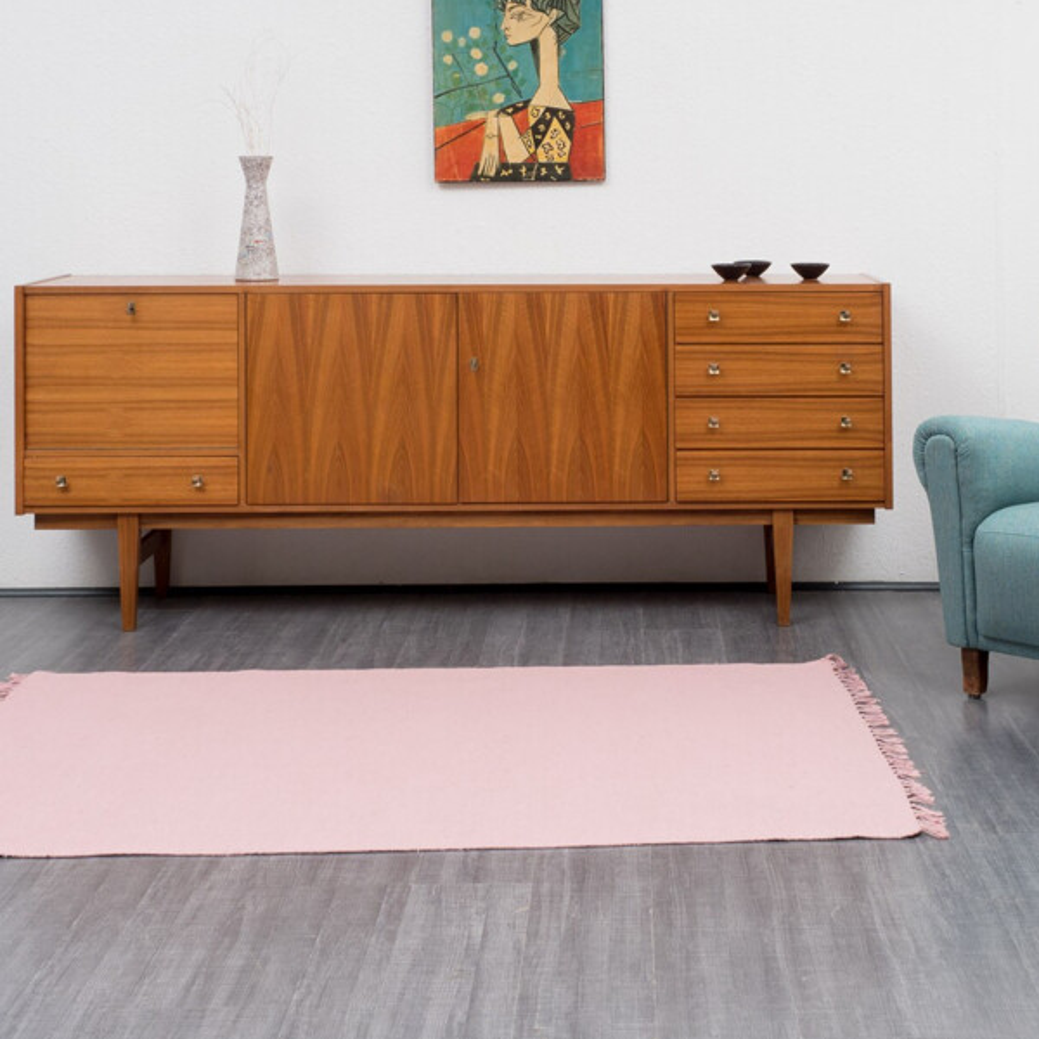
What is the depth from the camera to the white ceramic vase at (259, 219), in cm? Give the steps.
Edges: (257, 155), (257, 281)
Physical size across the line of sight ≈ 32.8 cm
Apparent size = 281 − 155 = 126 px
Focal length ≈ 1750 px
Distance from the camera = focal length × physical size / apparent size = 1750 × 32.8 / 126 = 455.6 cm
